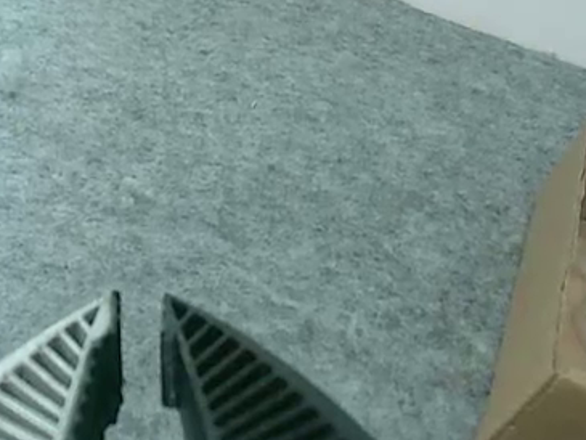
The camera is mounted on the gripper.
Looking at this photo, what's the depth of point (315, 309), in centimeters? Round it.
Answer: Looks like 24 cm.
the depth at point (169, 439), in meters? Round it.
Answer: Roughly 0.20 m.
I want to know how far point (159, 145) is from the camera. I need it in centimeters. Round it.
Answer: It's roughly 28 cm from the lens.
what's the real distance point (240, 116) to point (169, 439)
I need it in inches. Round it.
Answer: ~6 in
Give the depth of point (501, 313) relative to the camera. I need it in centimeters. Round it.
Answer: Maybe 26 cm.
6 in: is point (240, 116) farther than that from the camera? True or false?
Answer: True
